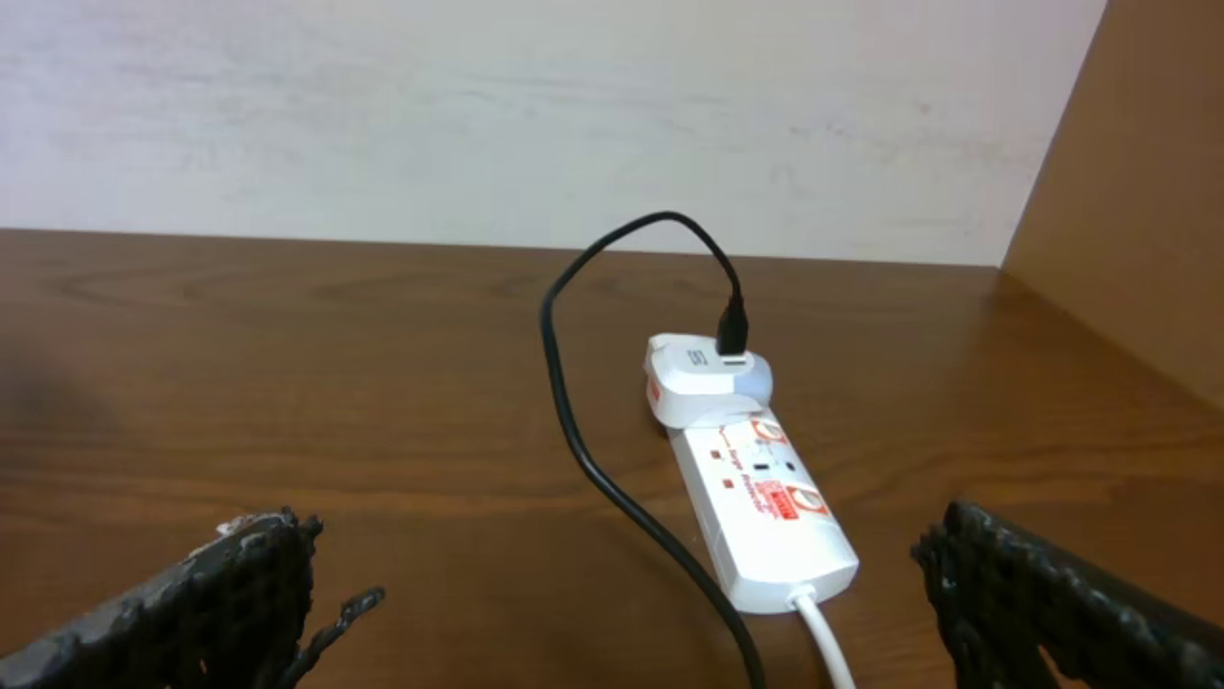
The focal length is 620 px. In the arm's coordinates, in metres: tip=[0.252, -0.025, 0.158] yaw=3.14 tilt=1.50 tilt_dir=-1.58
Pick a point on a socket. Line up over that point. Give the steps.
Socket: at (769, 502)
Going straight down, the gripper lands: below the picture
Gap right in the picture ≈ 0.092 m
Gap up in the picture ≈ 0.166 m
Picture right, in the arm's axes = (cos(yaw), sin(yaw)) = (cos(3.14), sin(3.14)) = (-1.000, 0.002)
Picture up, in the arm's axes = (-sin(yaw), cos(yaw)) = (-0.002, -1.000)
Move = gap right · picture right + gap up · picture up = 0.092 · (-1.000, 0.002) + 0.166 · (-0.002, -1.000) = (-0.092, -0.166) m
Target = tip + move = (0.252, -0.025) + (-0.092, -0.166) = (0.160, -0.191) m
Length of the move = √((-0.092)² + (-0.166)²) = 0.190 m
Lined up before the move (within 0.02 m)? 0.190 ≥ 0.02, so no
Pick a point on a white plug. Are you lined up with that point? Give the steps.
White plug: at (699, 376)
Going straight down, the gripper lands: below the picture
Gap right in the picture ≈ 0.059 m
Gap up in the picture ≈ 0.230 m
Picture right, in the arm's axes = (cos(yaw), sin(yaw)) = (cos(3.14), sin(3.14)) = (-1.000, 0.002)
Picture up, in the arm's axes = (-sin(yaw), cos(yaw)) = (-0.002, -1.000)
Move = gap right · picture right + gap up · picture up = 0.059 · (-1.000, 0.002) + 0.230 · (-0.002, -1.000) = (-0.059, -0.230) m
Target = tip + move = (0.252, -0.025) + (-0.059, -0.230) = (0.193, -0.255) m
Length of the move = √((-0.059)² + (-0.230)²) = 0.237 m
Lined up (within 0.02 m)? 0.237 ≥ 0.02, so no
